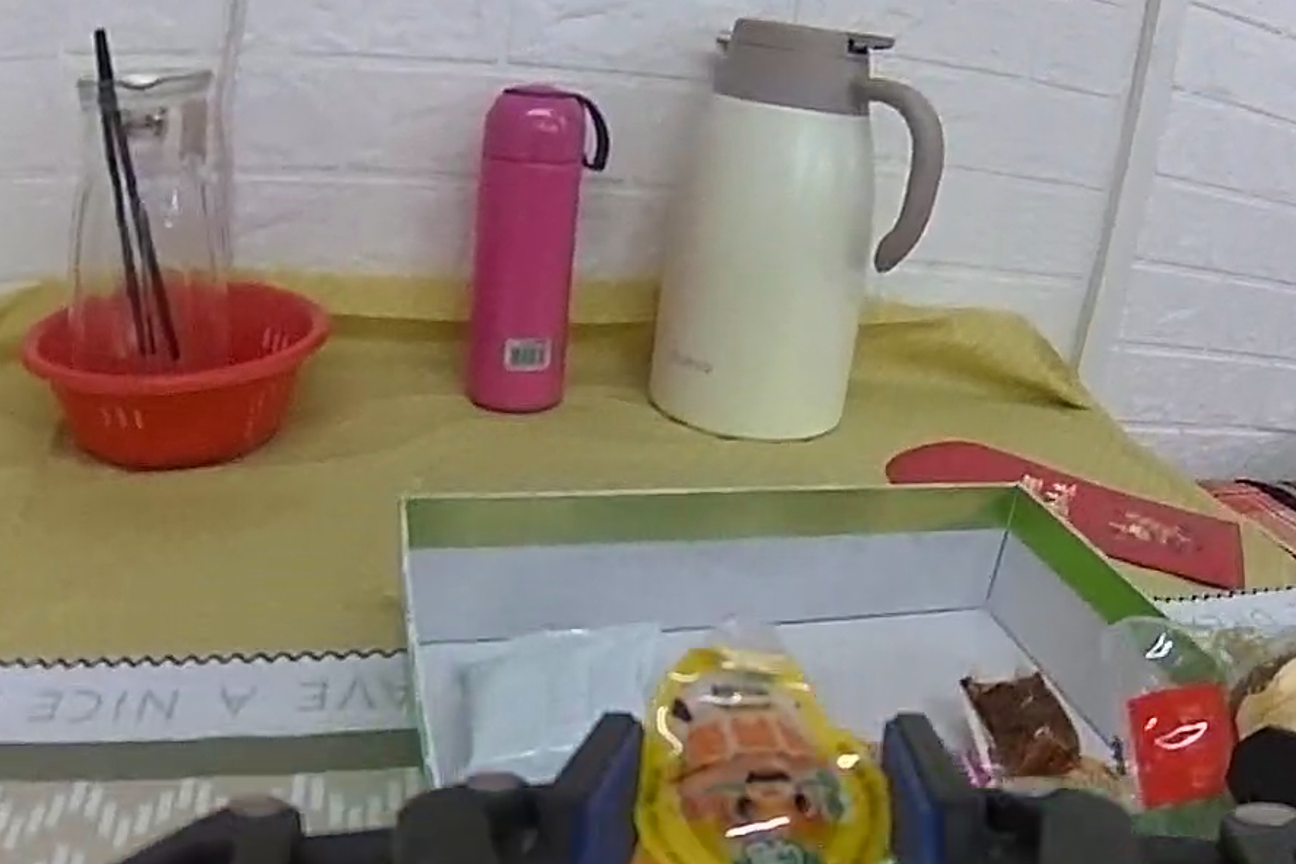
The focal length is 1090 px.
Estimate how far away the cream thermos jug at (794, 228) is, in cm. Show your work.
True size ≈ 26.2 cm
Endpoints: (733, 437), (853, 33)
Size in the image = √((853 − 733)² + (437 − 33)²) = 421 px
Distance from the camera = focal length × true size / size in the image = 1090 × 26.2 / 421 = 67.8 cm
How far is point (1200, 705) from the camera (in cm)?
21.0
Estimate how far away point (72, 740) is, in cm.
32.5
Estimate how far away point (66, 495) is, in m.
0.470
